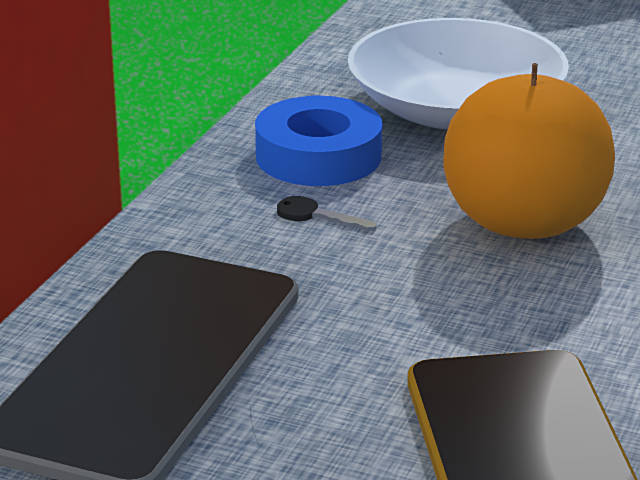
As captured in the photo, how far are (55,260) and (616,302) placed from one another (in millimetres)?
1733

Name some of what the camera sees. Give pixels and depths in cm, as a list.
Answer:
- bowl [446,64]: 96.9 cm

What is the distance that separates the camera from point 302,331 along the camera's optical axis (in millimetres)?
748

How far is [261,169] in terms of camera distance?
2.878 feet

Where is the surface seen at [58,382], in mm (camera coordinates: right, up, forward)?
(-105, -57, 700)

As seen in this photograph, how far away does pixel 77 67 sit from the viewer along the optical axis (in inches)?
93.63

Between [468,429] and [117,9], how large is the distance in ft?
8.81

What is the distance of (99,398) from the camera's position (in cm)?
69.1

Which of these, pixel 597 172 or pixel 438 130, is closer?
pixel 597 172

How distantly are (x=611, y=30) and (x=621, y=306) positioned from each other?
30.8cm

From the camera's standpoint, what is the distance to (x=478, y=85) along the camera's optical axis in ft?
3.13

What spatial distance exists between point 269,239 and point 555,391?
0.18 metres

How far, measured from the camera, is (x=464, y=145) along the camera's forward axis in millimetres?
787

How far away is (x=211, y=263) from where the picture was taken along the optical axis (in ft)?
2.56

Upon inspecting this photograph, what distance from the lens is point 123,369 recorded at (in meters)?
0.71

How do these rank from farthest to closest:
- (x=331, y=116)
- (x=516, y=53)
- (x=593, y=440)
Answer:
(x=516, y=53)
(x=331, y=116)
(x=593, y=440)

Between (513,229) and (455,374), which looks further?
(513,229)

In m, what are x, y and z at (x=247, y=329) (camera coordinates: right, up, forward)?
(-0.030, -0.038, 0.734)
